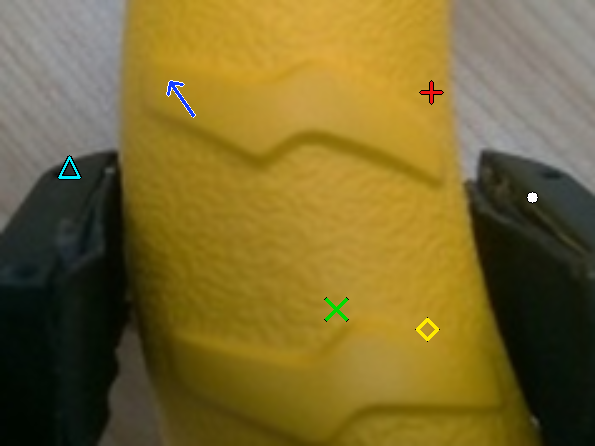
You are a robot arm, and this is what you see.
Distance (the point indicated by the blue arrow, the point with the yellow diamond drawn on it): 3 centimetres
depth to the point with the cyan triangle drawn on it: 9 centimetres
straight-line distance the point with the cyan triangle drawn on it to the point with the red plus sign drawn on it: 4 centimetres
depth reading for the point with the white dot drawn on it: 8 centimetres
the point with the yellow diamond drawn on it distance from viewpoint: 7 centimetres
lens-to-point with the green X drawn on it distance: 7 centimetres
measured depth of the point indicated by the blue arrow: 7 centimetres
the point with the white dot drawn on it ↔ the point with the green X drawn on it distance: 3 centimetres
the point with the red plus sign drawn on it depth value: 7 centimetres
